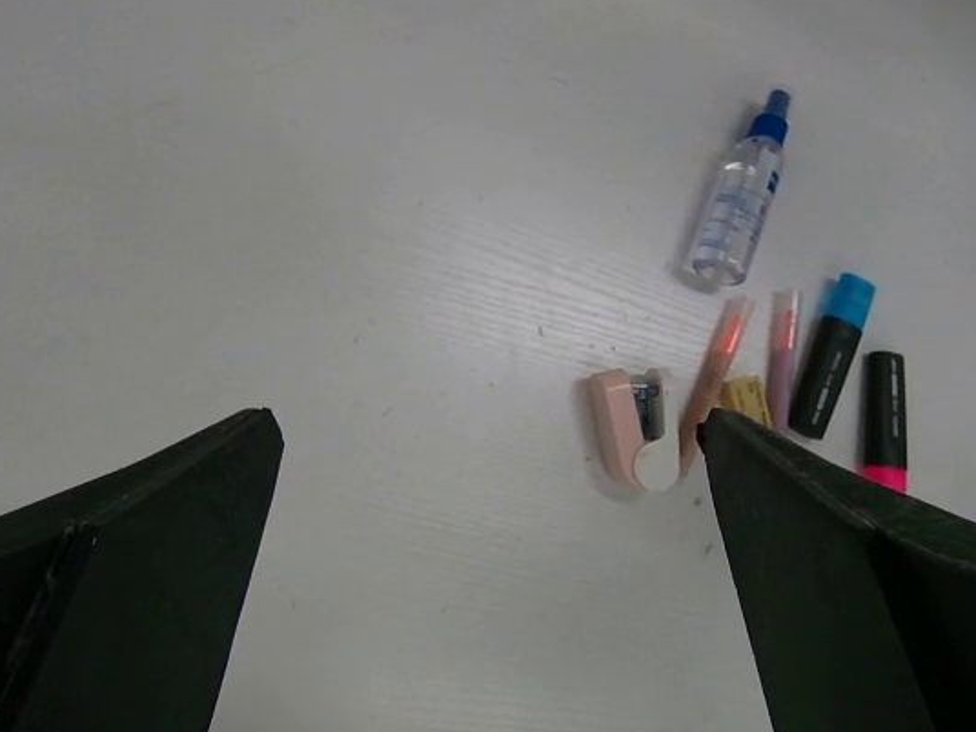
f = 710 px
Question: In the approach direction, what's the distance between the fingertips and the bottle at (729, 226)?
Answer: About 0.222 m.

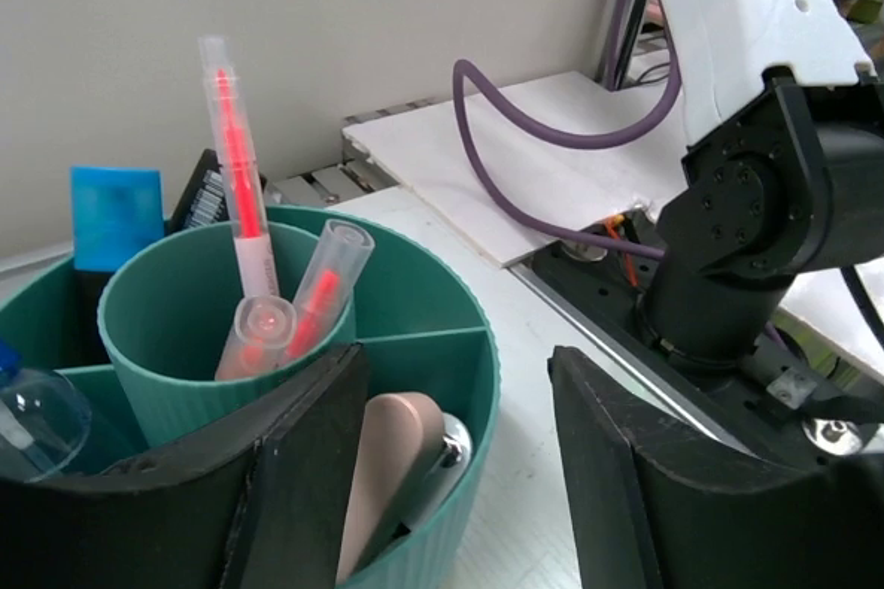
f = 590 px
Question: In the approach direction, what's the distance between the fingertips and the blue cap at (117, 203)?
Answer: About 0.052 m.

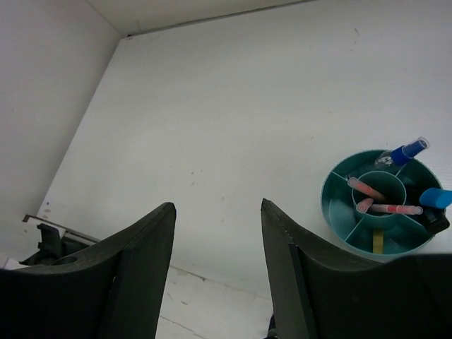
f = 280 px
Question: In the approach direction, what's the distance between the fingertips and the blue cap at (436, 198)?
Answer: About 0.102 m.

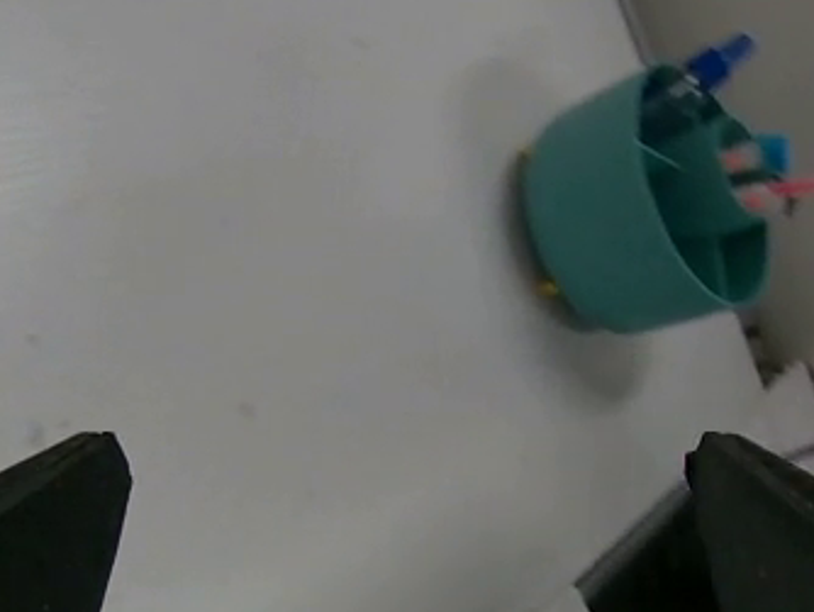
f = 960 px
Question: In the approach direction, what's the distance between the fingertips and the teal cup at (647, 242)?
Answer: About 0.282 m.

